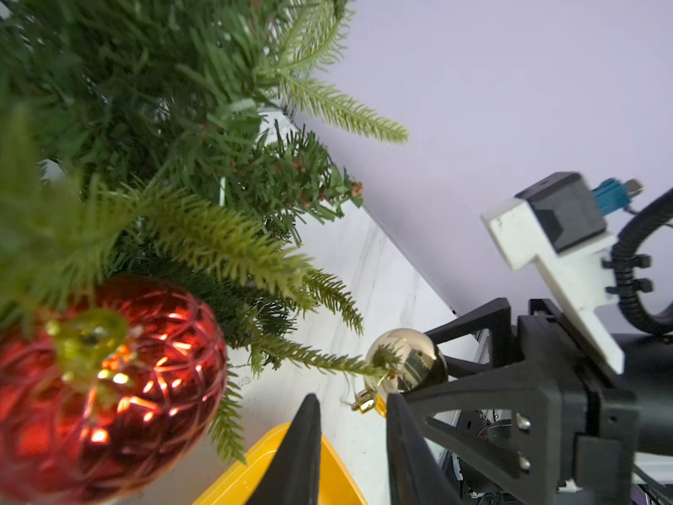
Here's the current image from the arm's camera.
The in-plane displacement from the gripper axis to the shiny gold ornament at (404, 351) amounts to 28 mm right and 44 mm down.
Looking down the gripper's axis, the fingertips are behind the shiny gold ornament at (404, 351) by 67 mm.
